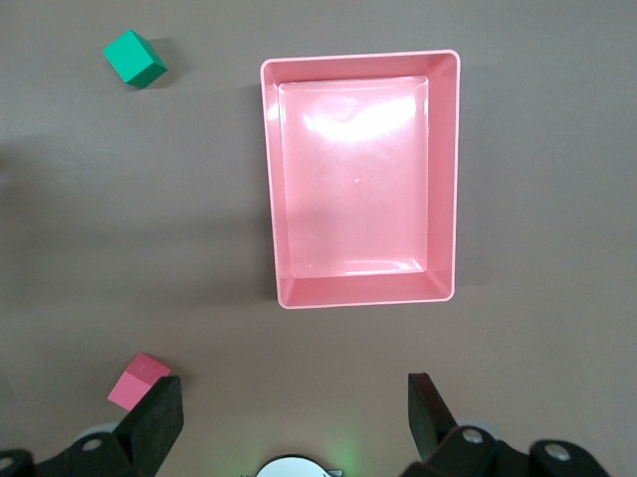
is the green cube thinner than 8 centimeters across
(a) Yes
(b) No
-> a
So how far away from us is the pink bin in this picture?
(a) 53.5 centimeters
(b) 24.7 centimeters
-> a
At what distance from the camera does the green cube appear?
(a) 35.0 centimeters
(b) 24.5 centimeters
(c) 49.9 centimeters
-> c
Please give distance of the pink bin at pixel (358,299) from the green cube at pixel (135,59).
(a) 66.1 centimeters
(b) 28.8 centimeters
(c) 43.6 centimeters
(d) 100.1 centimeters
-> c
